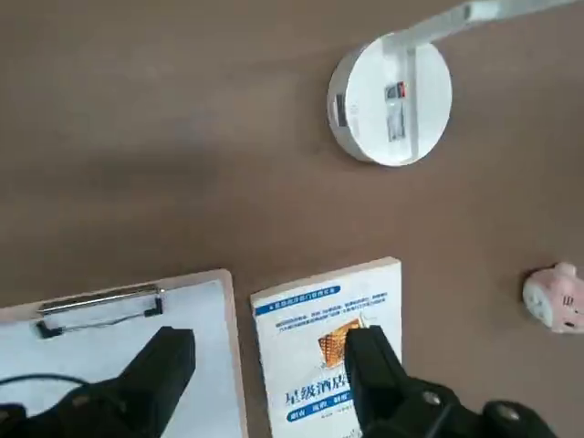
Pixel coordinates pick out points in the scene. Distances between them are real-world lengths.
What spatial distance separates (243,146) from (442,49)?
23.3 centimetres

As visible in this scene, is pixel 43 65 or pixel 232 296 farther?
pixel 232 296

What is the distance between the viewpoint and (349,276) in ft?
1.212

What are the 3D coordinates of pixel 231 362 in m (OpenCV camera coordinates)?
(-0.064, 0.141, 0.355)

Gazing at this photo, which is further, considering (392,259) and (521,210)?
(521,210)

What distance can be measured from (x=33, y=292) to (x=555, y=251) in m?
0.635

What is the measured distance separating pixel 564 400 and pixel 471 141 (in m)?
0.539

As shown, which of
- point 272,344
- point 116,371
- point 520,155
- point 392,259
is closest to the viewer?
point 116,371

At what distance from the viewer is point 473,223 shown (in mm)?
438

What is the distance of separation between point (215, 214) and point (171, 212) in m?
0.039

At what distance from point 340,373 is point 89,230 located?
298 mm

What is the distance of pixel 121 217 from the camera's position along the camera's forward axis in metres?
0.292

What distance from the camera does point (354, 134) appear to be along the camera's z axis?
310 mm

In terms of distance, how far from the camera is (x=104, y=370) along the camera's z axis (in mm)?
311

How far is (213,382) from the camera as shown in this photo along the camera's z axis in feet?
1.160

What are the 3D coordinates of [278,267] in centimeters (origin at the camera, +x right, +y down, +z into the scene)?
(-1.6, 4.5, 35.6)

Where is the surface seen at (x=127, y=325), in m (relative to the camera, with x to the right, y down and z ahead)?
(-0.147, 0.090, 0.309)

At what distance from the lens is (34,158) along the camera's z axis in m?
0.260

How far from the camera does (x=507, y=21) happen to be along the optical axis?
0.383 m

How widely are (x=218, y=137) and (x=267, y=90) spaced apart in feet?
0.197

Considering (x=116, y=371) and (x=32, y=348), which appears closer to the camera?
(x=32, y=348)

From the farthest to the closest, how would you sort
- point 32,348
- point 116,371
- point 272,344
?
point 272,344, point 116,371, point 32,348

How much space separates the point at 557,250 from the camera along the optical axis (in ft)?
1.686
